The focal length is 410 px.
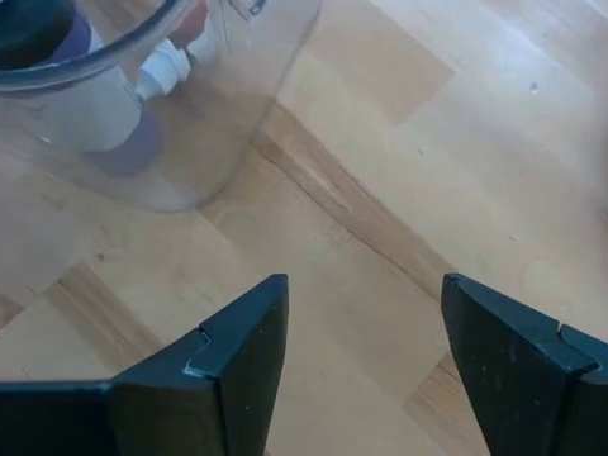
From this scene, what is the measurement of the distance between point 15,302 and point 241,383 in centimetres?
13.5

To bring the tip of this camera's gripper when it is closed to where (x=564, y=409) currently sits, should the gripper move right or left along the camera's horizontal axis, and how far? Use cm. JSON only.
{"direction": "right", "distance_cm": 1.9}

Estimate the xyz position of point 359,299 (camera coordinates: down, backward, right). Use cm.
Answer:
(2.9, -16.4, 2.2)

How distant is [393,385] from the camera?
6.15 inches

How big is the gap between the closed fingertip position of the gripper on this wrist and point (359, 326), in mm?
58

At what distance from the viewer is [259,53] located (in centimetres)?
19.3

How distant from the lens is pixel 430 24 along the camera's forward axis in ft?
0.66

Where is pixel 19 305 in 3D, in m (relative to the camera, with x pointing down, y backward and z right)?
(0.029, -0.163, -0.106)

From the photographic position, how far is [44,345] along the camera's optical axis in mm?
159

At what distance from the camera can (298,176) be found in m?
0.18

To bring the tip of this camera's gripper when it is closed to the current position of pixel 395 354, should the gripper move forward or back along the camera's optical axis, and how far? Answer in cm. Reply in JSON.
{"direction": "forward", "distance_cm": 5.1}

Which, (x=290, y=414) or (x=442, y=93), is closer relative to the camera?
(x=290, y=414)

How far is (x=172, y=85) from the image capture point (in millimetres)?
187

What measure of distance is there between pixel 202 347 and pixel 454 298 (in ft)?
0.19

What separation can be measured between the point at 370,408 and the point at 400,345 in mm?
26

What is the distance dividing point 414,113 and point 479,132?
0.03m

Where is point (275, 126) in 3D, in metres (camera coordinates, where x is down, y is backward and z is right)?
(-0.045, -0.184, -0.012)

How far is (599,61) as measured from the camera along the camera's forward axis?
0.20 meters

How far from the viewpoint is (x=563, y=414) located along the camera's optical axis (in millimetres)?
58

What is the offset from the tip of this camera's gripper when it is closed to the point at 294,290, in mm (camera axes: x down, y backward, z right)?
(7, -57, -23)

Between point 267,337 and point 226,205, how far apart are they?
3.84 inches

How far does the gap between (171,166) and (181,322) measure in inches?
2.53

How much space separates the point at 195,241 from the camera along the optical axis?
6.69 inches
